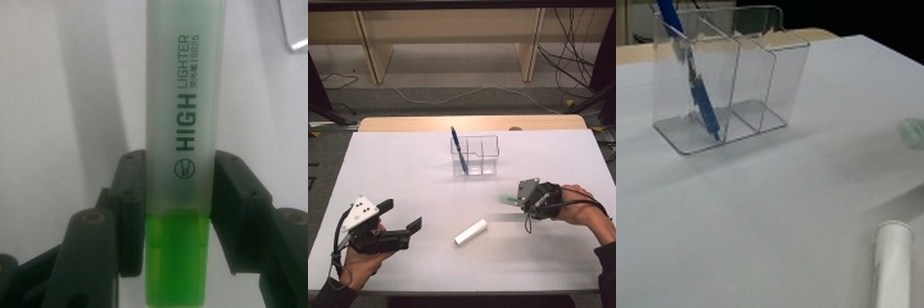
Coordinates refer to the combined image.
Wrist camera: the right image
At what distance from the camera does the surface at (760, 103) appear? I need it in mm. Tell me briefly.
Answer:
361 mm.
distance camera the surface at (760, 57)
I need it in mm. Tell me briefly.
Answer:
Roughly 327 mm.
what is distance of the surface at (866, 68) to the camera
I need it in mm. Tell me briefly.
Answer:
Maybe 592 mm.
what depth is the surface at (854, 298) at
I need it in mm. Tell me briefly.
Answer:
Close to 250 mm.
i need the depth for the surface at (662, 8)
I need it in mm. Tell me briefly.
Answer:
About 306 mm from the camera.
Distance of the surface at (854, 298) relative to the surface at (662, 8)? I need it in mm. Tell me briefly.
Answer:
Best guess: 251 mm.
Find the depth of the surface at (815, 243). I need it in mm. Tell me briefly.
Answer:
282 mm.
